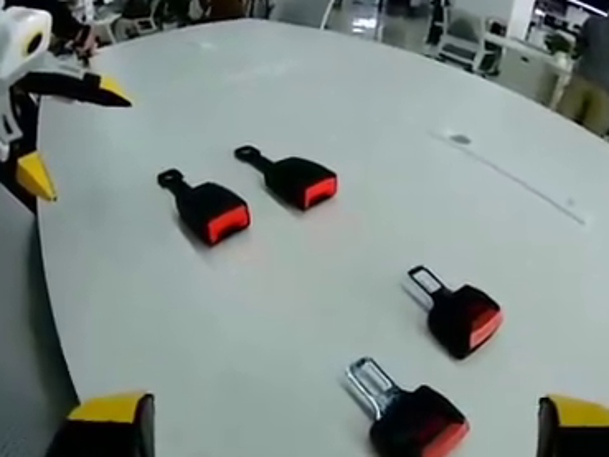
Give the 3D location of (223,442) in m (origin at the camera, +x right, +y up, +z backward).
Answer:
(-0.053, -0.132, -0.184)

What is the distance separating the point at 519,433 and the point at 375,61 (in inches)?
38.45

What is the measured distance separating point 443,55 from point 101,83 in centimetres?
334.2

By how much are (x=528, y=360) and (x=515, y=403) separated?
0.145ft

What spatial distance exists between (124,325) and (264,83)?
0.596m

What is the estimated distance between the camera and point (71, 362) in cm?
21.4

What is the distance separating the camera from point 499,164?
18.92 inches

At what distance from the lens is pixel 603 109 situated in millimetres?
1717

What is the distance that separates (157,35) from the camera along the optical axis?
4.474 ft

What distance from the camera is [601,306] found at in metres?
0.268

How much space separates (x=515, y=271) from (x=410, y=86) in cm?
58.7

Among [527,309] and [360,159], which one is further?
[360,159]

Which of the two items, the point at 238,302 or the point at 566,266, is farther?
the point at 566,266

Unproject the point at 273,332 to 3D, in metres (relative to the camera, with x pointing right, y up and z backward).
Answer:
(-0.024, -0.076, -0.250)

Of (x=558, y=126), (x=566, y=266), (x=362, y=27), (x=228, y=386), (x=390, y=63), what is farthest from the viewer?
(x=362, y=27)

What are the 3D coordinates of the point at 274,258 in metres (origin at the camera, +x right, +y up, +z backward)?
(-0.026, -0.026, -0.309)

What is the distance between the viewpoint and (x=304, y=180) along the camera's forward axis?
0.353m

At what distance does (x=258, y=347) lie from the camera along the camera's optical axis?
0.240m

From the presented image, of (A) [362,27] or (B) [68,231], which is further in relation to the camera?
(A) [362,27]

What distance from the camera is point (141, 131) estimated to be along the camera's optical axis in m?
0.514

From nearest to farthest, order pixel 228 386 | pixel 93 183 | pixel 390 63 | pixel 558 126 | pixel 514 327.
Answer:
pixel 228 386, pixel 514 327, pixel 93 183, pixel 558 126, pixel 390 63

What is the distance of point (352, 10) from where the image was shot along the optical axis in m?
4.983

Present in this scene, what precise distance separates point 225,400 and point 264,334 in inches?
2.34
